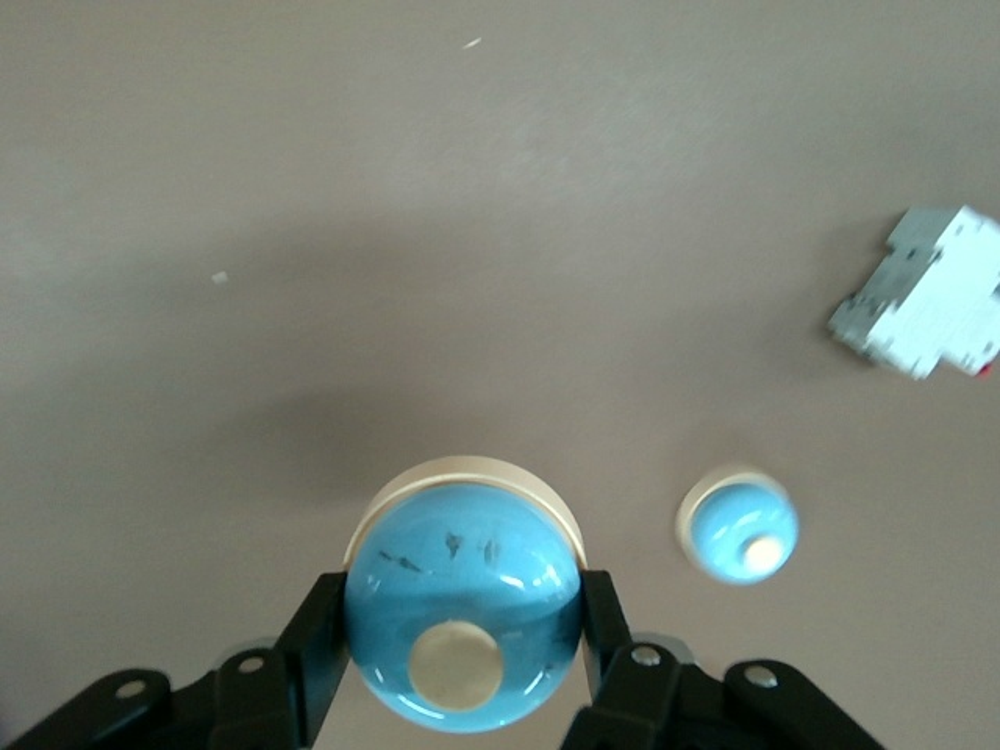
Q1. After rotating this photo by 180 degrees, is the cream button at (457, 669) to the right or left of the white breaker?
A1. Right

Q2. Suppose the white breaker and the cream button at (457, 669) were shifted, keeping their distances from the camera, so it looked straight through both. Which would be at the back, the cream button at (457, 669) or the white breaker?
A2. The white breaker

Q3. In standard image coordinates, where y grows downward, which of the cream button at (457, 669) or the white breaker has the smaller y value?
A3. The white breaker

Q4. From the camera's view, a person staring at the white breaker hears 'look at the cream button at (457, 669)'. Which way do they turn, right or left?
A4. Left

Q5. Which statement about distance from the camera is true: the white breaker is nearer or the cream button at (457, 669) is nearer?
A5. The cream button is nearer

